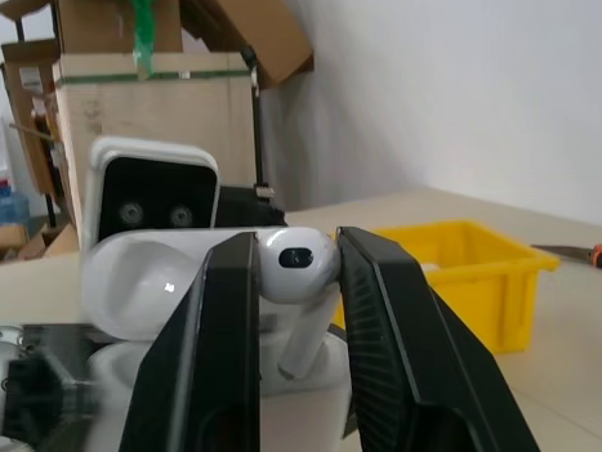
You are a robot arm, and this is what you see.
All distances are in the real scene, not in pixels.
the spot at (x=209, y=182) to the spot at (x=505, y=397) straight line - 14.8 cm
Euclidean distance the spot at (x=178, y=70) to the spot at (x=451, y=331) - 108.9 cm
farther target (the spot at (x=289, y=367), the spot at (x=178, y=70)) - the spot at (x=178, y=70)
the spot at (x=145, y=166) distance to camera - 17.7 cm
